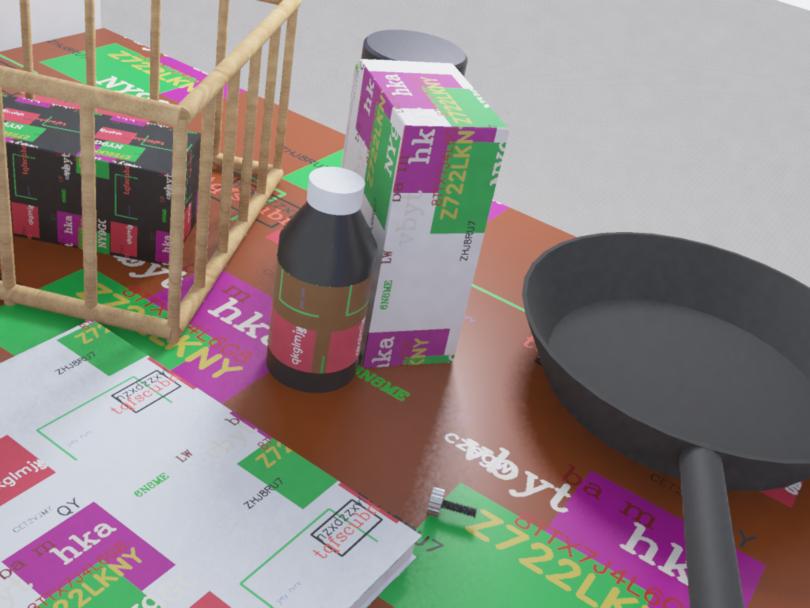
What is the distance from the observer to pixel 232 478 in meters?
0.47

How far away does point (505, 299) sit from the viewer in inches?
26.78

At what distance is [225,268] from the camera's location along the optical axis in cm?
65.4

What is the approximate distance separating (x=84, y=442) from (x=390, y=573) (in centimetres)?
16.5

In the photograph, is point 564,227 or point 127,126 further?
point 564,227

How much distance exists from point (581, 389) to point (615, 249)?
184 millimetres

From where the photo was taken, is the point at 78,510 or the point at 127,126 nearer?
the point at 78,510

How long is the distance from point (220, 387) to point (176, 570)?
5.81 inches

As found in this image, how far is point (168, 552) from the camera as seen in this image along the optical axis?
1.408 feet

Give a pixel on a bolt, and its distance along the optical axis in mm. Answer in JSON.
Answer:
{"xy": [440, 503], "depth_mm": 487}

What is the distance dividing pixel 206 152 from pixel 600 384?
28.2cm

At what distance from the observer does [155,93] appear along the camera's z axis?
744 mm

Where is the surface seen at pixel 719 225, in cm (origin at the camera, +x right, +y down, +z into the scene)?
(79.2, -19.8, 241.4)

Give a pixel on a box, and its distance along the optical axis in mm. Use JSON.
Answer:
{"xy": [422, 203], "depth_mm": 530}

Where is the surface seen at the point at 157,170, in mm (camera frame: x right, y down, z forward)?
(-157, -85, 607)

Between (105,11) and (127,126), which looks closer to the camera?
(127,126)

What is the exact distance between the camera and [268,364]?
570 millimetres

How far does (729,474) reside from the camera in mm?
529

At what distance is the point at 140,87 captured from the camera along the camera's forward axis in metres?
0.88
